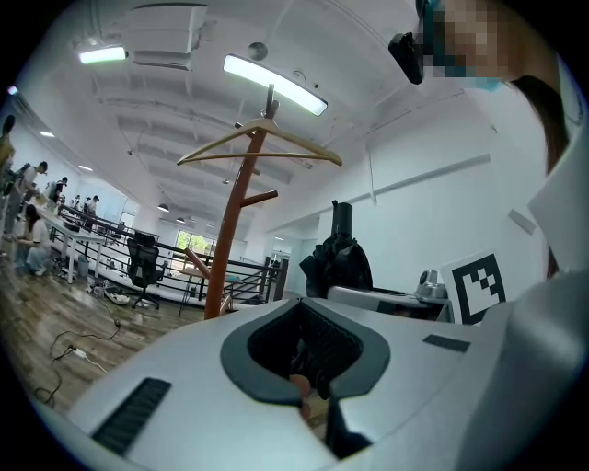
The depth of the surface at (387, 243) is 4 ft.
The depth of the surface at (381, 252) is 4 ft.
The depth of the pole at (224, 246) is 1 ft.
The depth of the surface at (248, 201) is 1 ft.
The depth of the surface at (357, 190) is 6 ft.
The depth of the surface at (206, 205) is 15 ft.
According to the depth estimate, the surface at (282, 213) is 12 ft from the camera.
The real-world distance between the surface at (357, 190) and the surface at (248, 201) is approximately 6 ft.
